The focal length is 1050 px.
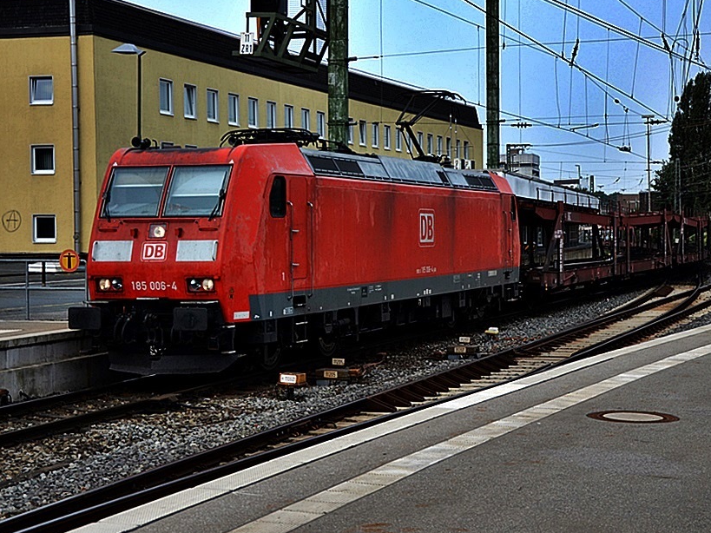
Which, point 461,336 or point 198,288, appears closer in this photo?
point 198,288

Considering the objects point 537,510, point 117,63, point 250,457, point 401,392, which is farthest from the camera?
point 117,63

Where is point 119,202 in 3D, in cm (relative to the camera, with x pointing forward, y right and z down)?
(1439, -321, -87)

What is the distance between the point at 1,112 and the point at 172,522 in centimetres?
3498

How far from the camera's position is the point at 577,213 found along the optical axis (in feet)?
96.0

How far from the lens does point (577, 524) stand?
625 cm

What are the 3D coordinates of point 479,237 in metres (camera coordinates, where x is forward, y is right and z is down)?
(21.47, 2.55, -0.60)

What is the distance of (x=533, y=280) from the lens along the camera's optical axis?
25.8 meters

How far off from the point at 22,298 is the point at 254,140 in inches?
395

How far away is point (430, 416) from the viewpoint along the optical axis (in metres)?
9.95

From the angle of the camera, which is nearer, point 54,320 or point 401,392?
point 401,392

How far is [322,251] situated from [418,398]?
3.28 meters

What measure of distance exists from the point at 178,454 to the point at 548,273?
685 inches

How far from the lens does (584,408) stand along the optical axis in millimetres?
10265

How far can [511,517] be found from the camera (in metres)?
6.43

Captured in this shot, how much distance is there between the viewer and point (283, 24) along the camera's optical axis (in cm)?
1638

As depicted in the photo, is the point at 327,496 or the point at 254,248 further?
the point at 254,248

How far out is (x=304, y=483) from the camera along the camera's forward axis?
24.4 feet

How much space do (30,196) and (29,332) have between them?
81.8ft

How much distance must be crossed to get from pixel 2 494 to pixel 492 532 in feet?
14.6

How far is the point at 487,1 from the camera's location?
2547cm

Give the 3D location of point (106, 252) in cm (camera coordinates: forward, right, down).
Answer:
(1416, -333, -19)

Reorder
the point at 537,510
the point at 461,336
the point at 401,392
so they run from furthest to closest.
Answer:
the point at 461,336 → the point at 401,392 → the point at 537,510
